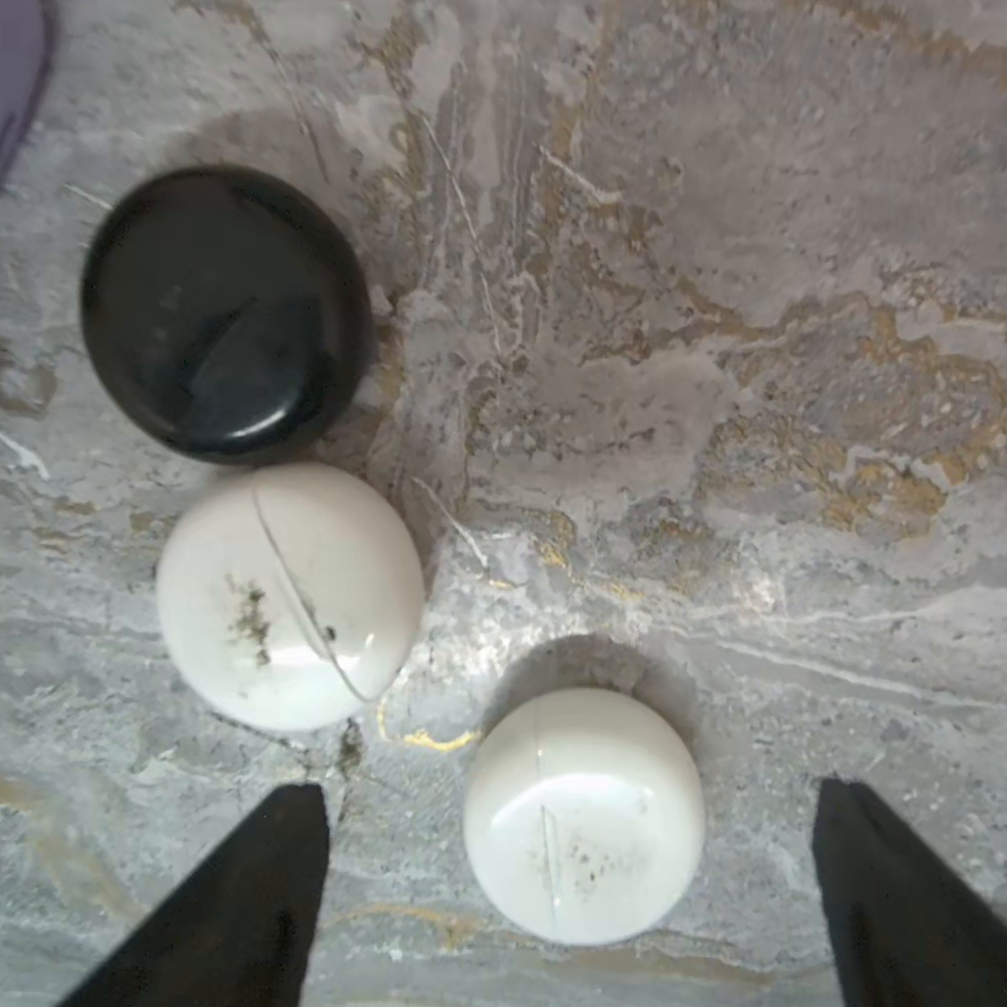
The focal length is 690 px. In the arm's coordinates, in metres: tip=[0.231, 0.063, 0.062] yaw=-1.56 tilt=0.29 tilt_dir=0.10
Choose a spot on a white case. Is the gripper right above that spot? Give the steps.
White case: at (581, 817)
Where the gripper would land: (588, 639)
Offset right in the picture ≈ -0.001 m
Offset up in the picture ≈ -0.025 m
Picture right, in the arm's axes = (cos(yaw), sin(yaw)) = (cos(-1.56), sin(-1.56)) = (0.011, -1.000)
Picture up, in the arm's axes = (-sin(yaw), cos(yaw)) = (1.000, 0.011)
Move = offset right · picture right + offset up · picture up = -0.001 · (0.011, -1.000) + (-0.025) · (1.000, 0.011) = (-0.025, 0.001) m
Target = tip + move = (0.231, 0.063) + (-0.025, 0.001) = (0.206, 0.064) m
Distance to move = √((-0.025)² + 0.001²) = 0.025 m
Lined up (within 0.02 m)? 0.025 ≥ 0.02, so no
